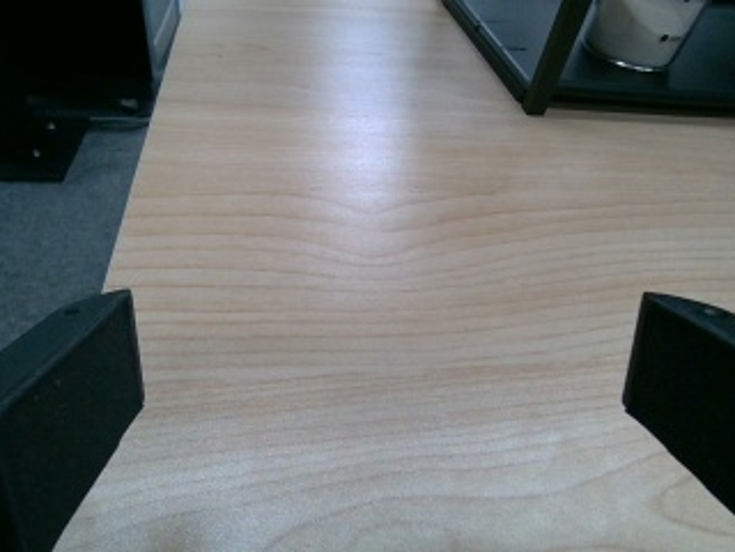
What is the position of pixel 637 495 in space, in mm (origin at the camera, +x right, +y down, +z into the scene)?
(68, 56, 130)

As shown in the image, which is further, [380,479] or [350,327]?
[350,327]

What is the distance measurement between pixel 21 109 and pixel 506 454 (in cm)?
139.6

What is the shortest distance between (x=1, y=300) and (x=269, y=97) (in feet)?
2.987

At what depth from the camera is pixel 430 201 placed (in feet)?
0.681

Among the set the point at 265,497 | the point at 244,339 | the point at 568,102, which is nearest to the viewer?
the point at 265,497

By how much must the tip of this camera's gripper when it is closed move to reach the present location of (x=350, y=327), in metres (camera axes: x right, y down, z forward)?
(-0.008, 0.009, 0.041)

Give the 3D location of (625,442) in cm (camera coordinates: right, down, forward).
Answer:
(7.0, 4.6, 14.0)

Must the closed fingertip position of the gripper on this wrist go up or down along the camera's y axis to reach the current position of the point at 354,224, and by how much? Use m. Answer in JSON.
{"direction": "up", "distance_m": 0.027}

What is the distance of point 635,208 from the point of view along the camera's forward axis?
22.4 centimetres

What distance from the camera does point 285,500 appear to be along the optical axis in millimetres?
116

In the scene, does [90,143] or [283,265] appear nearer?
[283,265]

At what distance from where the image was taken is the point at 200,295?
0.512 ft

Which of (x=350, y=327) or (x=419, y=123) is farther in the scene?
(x=419, y=123)

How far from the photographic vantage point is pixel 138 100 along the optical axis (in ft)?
4.538

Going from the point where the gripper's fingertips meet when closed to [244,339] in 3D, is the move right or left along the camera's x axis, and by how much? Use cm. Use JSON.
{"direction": "left", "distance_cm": 3.9}

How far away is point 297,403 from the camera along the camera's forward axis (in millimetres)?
134

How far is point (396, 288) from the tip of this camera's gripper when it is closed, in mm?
56

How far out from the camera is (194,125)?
0.226 m

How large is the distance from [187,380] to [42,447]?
76mm

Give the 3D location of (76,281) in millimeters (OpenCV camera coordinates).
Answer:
(-571, 11, 942)

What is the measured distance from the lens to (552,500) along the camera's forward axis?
0.413ft

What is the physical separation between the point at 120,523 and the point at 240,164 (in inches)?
5.68

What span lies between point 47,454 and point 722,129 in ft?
1.152

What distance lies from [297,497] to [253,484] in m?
0.011

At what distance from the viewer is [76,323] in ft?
0.236

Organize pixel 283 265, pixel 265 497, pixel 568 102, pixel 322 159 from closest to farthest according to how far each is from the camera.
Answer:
1. pixel 265 497
2. pixel 283 265
3. pixel 322 159
4. pixel 568 102
